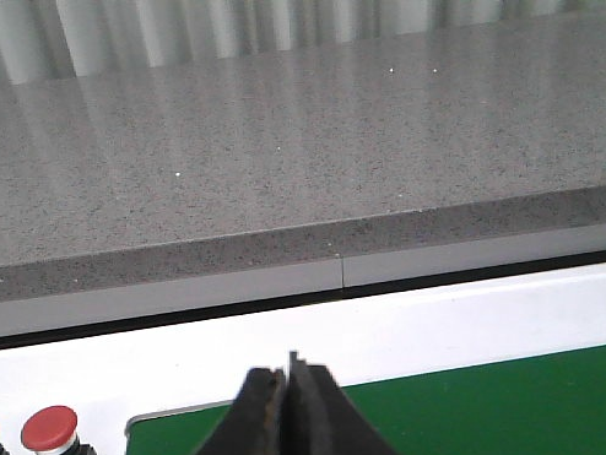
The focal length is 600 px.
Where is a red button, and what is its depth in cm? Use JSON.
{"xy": [50, 428], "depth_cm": 42.0}
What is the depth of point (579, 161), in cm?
60.9
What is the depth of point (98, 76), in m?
1.093
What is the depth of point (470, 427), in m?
0.386
